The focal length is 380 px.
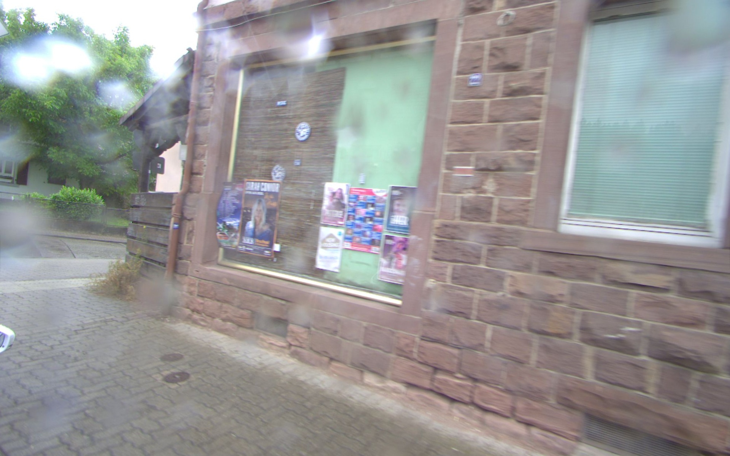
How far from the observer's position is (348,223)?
377 cm

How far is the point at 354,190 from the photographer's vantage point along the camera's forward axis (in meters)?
3.76

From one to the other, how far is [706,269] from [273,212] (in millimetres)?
3704

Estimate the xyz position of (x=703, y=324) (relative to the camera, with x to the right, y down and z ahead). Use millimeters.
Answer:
(1978, 489, 2200)

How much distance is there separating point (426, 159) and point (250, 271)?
7.96 feet

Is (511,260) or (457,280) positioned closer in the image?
(511,260)

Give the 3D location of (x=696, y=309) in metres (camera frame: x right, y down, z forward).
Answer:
(1.96, 0.41, 2.22)

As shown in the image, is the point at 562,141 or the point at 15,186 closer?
the point at 562,141

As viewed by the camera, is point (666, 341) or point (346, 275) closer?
point (666, 341)

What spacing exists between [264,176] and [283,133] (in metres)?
0.53

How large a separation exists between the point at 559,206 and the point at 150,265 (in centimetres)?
533

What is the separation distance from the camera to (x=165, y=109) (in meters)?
6.01

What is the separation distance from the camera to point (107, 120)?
2071 centimetres

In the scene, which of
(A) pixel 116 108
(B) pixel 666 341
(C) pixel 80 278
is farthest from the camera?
(A) pixel 116 108

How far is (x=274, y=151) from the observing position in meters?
4.34

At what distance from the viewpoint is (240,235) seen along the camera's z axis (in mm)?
4511

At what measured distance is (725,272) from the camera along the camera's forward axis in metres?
2.18

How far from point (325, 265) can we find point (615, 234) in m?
2.52

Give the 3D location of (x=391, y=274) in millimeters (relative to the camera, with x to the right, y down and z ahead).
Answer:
(227, 328, 3500)

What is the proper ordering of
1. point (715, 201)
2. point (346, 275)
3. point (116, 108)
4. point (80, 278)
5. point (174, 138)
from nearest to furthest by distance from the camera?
1. point (715, 201)
2. point (346, 275)
3. point (174, 138)
4. point (80, 278)
5. point (116, 108)

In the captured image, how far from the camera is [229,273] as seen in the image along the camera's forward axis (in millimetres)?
4307

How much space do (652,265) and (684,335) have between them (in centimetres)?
42

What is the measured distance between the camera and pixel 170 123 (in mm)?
5374
